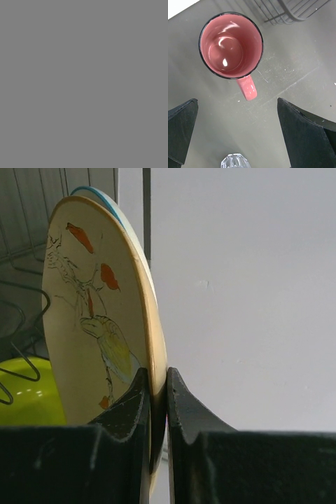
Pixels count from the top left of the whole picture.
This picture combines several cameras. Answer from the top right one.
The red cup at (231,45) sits 6.8in from the gripper's fingertips.
